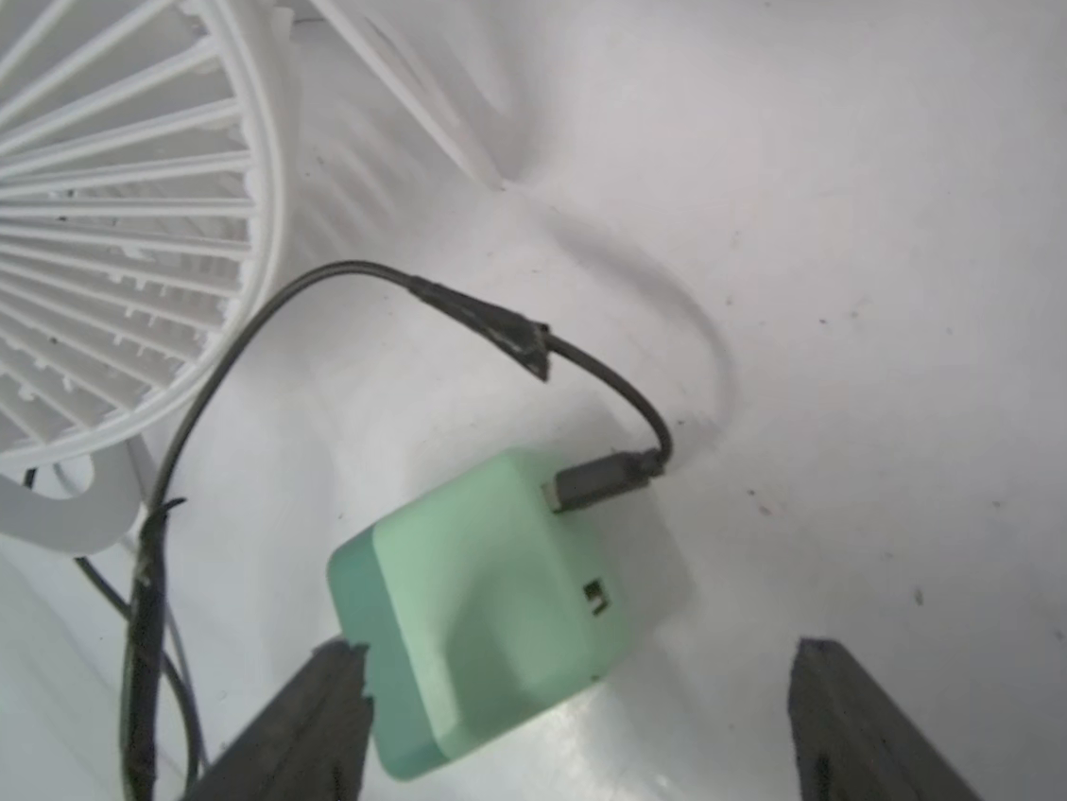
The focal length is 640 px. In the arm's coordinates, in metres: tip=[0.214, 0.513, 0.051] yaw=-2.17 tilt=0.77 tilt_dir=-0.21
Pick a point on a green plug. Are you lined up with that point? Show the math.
Green plug: pixel (485, 609)
Spot straight below the gripper: (609, 663)
Error right in the picture ≈ -0.020 m
Error up in the picture ≈ 0.007 m
Picture right, in the arm's axes = (cos(yaw), sin(yaw)) = (cos(-2.17), sin(-2.17)) = (-0.564, -0.826)
Picture up, in the arm's axes = (-sin(yaw), cos(yaw)) = (0.826, -0.564)
Move = error right * picture right + error up * picture up = -0.020 * (-0.564, -0.826) + 0.007 * (0.826, -0.564) = (0.017, 0.013) m
New position = tip + move = (0.214, 0.513) + (0.017, 0.013) = (0.231, 0.526) m
Distance to move = sqrt(0.017^2 + 0.013^2) = 0.021 m
Lined up (within 0.02 m)? 0.021 >= 0.02, so no
